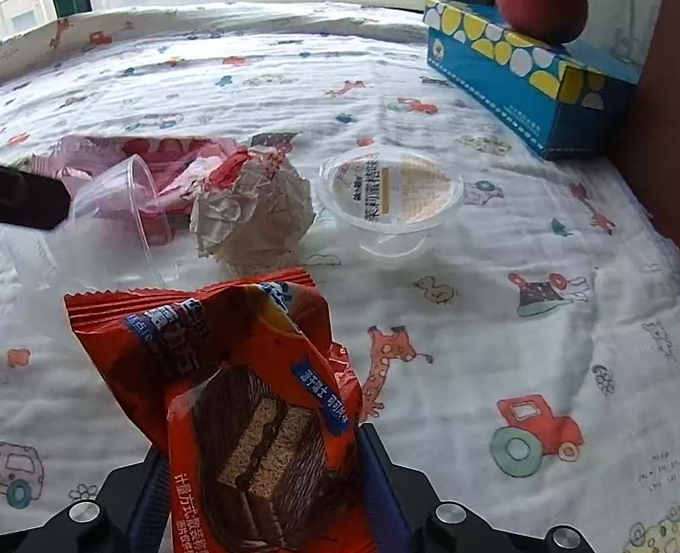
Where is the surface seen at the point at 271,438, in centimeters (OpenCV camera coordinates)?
(-1.7, 4.2, 10.0)

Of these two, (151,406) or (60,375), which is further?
(60,375)

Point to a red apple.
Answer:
[542,2]

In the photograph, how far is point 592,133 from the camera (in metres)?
0.287

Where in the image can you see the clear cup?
(121,196)

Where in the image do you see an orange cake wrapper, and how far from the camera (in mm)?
[249,430], 99 mm

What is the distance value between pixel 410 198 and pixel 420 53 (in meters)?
0.385

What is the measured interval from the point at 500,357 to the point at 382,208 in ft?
0.280

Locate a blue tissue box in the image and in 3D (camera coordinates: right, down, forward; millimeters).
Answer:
(524, 76), at (156, -165, 285)

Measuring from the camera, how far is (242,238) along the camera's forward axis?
16.8cm

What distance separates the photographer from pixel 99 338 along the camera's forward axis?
0.084m

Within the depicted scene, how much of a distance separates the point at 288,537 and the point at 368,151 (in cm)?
17.8

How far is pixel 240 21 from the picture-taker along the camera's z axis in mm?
493

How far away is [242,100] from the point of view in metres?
0.327

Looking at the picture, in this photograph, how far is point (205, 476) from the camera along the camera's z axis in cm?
8.9

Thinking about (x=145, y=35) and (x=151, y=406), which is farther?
(x=145, y=35)

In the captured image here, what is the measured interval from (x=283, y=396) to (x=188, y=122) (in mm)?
269

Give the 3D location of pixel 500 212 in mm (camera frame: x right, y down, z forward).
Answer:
(100, -41, 242)

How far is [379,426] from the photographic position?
14.1 centimetres

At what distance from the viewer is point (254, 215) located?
0.165 meters

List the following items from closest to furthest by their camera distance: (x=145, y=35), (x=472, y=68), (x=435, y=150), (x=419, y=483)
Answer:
(x=419, y=483) → (x=435, y=150) → (x=472, y=68) → (x=145, y=35)
